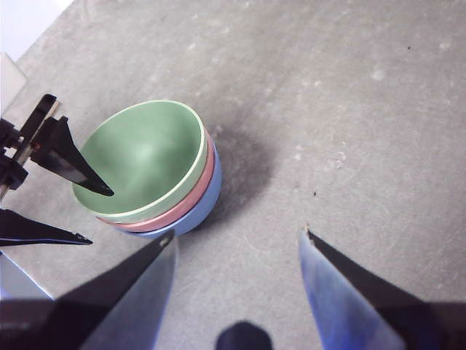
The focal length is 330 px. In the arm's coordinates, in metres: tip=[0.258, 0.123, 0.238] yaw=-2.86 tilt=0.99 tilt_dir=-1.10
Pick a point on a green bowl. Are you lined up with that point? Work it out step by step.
Green bowl: pixel (148, 151)
Where the gripper would land if lowered vertically: (299, 328)
Offset right in the image: about -0.165 m
Offset up in the image: about 0.201 m
Image right, in the arm's axes = (cos(yaw), sin(yaw)) = (cos(-2.86), sin(-2.86)) = (-0.961, -0.278)
Image up, in the arm's axes = (-sin(yaw), cos(yaw)) = (0.278, -0.961)
Move = offset right * image right + offset up * image up = -0.165 * (-0.961, -0.278) + 0.201 * (0.278, -0.961) = (0.214, -0.147) m
Target = tip + move = (0.258, 0.123) + (0.214, -0.147) = (0.472, -0.024) m
Distance to move = sqrt(0.214^2 + (-0.147)^2) = 0.260 m
Lined up (within 0.02 m)? 0.260 >= 0.02, so no
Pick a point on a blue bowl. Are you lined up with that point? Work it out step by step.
Blue bowl: pixel (196, 215)
Where the gripper would land if lowered vertically: (299, 328)
Offset right in the image: about -0.089 m
Offset up in the image: about 0.099 m
Image right, in the arm's axes = (cos(yaw), sin(yaw)) = (cos(-2.86), sin(-2.86)) = (-0.961, -0.278)
Image up, in the arm's axes = (-sin(yaw), cos(yaw)) = (0.278, -0.961)
Move = offset right * image right + offset up * image up = -0.089 * (-0.961, -0.278) + 0.099 * (0.278, -0.961) = (0.113, -0.070) m
Target = tip + move = (0.258, 0.123) + (0.113, -0.070) = (0.371, 0.053) m
Distance to move = sqrt(0.113^2 + (-0.070)^2) = 0.133 m
Lined up (within 0.02 m)? 0.133 >= 0.02, so no
